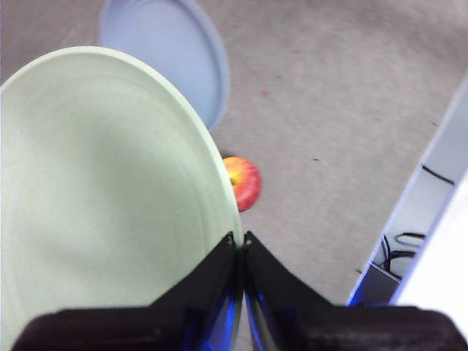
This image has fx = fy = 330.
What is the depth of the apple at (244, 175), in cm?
43.1
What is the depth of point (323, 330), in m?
0.05
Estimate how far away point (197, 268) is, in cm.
9.9
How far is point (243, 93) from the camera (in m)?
0.53
